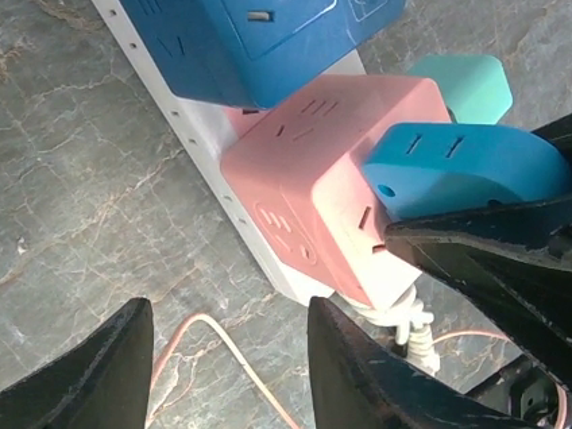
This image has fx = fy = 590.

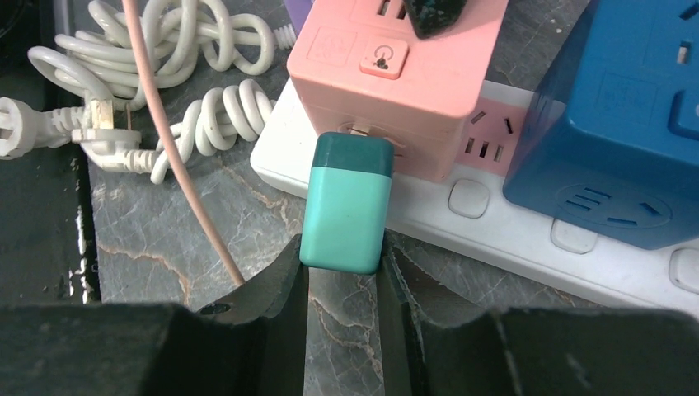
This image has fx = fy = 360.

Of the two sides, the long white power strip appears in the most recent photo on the right.
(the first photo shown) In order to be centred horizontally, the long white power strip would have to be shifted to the right.
